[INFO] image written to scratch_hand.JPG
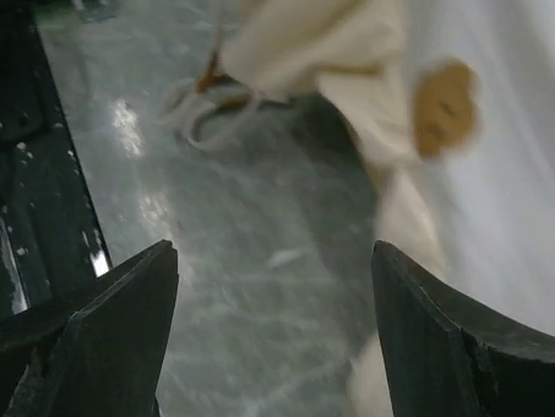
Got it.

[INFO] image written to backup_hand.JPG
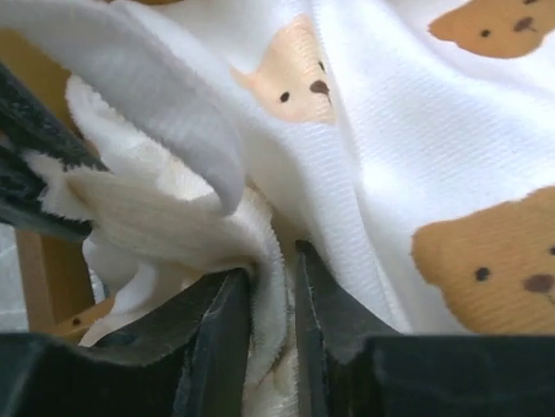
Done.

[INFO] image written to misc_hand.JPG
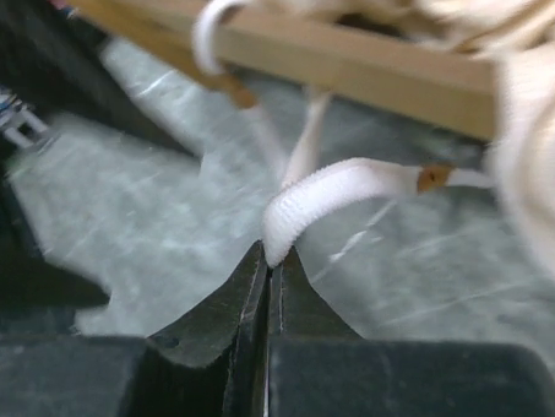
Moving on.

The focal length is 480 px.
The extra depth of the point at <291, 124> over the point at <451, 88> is fifteen centimetres.
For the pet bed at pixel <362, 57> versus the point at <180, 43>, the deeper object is the point at <180, 43>.
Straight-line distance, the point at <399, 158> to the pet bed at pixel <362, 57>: eleven centimetres.
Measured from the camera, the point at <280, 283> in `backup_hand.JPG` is twelve centimetres away.
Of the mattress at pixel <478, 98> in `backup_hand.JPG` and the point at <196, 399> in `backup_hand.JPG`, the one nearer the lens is the point at <196, 399> in `backup_hand.JPG`.
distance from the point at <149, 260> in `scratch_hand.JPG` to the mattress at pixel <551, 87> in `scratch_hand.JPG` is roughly thirteen centimetres
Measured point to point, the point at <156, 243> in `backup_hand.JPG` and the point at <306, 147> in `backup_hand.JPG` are four centimetres apart.
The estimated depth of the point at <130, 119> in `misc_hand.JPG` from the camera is thirteen centimetres.
